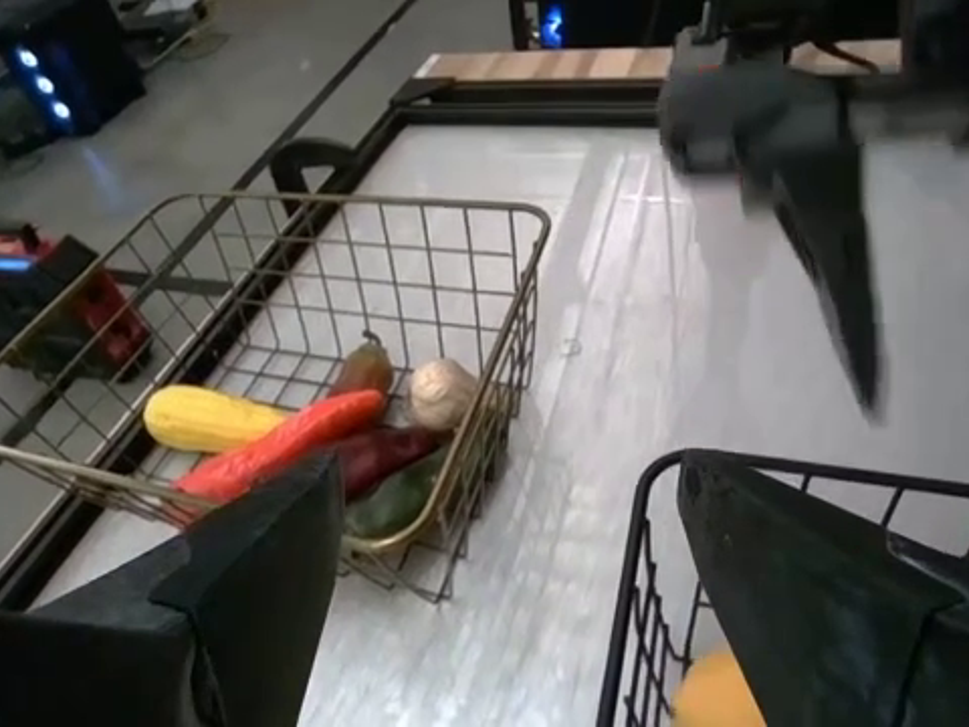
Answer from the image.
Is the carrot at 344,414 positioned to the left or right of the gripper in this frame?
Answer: left
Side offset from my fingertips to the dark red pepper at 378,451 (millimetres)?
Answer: left 51 mm
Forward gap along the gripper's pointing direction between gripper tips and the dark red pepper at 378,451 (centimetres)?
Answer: 23.1 cm
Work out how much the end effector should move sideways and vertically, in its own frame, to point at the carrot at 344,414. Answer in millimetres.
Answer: left 73 mm, then down 100 mm
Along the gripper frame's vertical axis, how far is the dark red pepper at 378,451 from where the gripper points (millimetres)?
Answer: down 112 mm
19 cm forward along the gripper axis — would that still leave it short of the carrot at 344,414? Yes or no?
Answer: yes
